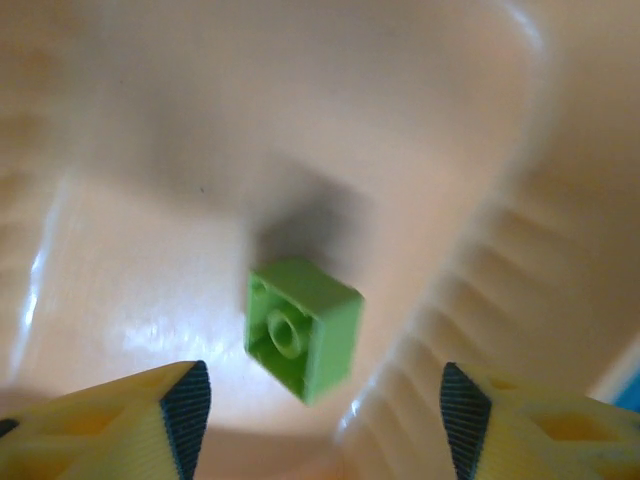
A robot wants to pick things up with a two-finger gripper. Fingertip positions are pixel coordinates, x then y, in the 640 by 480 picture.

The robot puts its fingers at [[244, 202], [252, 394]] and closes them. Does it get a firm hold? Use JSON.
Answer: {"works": true}

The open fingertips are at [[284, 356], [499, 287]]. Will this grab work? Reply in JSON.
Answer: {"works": false, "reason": "finger_hits_object"}

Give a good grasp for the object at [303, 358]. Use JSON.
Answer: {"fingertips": [[208, 308], [369, 306]]}

